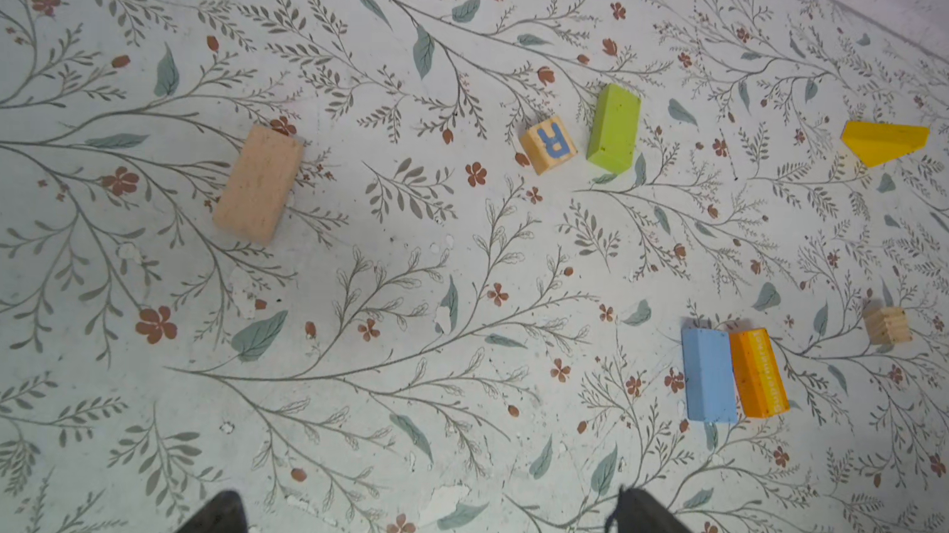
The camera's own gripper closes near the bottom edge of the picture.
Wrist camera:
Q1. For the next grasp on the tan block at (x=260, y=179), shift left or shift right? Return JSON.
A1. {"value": "left"}

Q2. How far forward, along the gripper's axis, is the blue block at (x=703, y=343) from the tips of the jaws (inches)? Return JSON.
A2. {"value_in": 7.2}

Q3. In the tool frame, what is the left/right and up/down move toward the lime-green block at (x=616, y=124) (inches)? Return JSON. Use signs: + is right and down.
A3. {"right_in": 5.6, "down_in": -1.5}

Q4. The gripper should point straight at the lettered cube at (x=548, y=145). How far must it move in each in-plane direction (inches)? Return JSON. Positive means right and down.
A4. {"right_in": 3.3, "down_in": -1.2}

